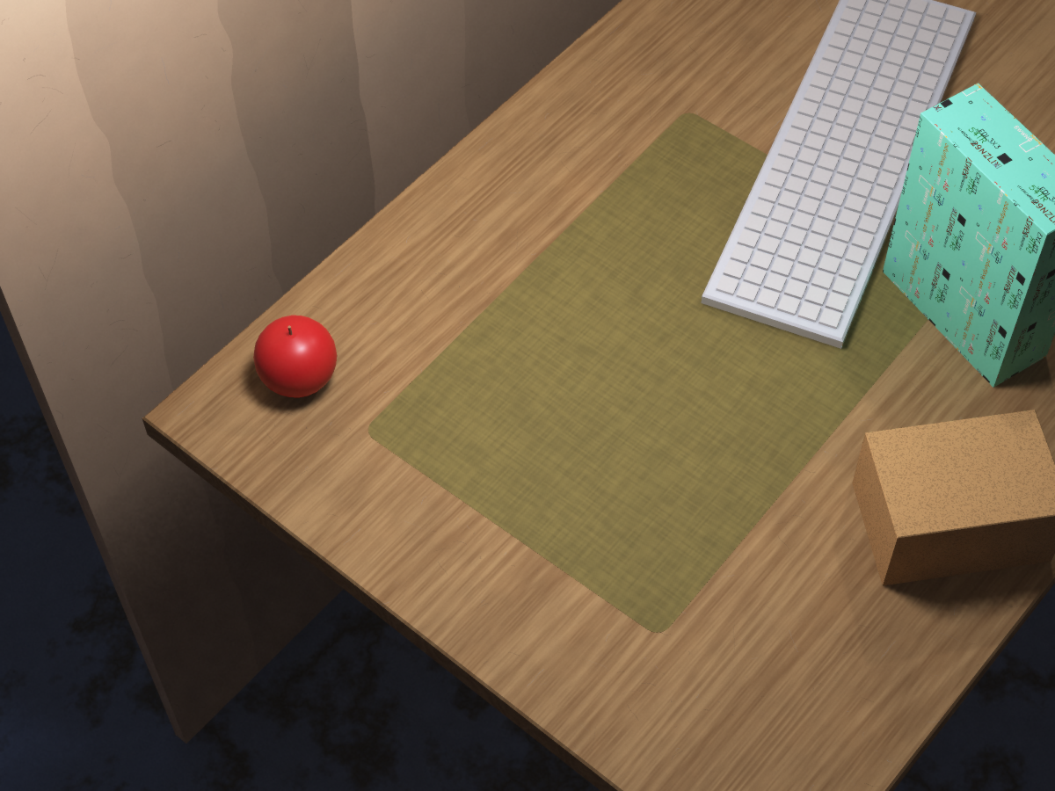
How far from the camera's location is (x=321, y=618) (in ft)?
8.114

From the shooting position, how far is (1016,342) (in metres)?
1.547

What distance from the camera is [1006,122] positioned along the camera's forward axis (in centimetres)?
148.5

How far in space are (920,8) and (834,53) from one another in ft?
0.354

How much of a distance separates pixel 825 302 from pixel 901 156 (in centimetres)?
18.7

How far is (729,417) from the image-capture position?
158.0cm

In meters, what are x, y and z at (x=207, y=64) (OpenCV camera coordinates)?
(-0.282, -0.292, 1.632)

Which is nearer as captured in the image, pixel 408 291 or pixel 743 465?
pixel 743 465

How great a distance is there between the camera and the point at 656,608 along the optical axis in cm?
147.8

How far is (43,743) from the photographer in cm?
237.7

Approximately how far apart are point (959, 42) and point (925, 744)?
2.403ft

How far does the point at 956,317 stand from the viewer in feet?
5.219

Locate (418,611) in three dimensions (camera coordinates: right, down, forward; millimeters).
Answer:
(-87, 172, 1480)

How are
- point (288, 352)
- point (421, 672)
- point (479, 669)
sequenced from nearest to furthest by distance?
1. point (479, 669)
2. point (288, 352)
3. point (421, 672)

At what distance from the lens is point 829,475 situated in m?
1.547

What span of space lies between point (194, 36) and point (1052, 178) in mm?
727

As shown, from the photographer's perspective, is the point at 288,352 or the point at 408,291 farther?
the point at 408,291
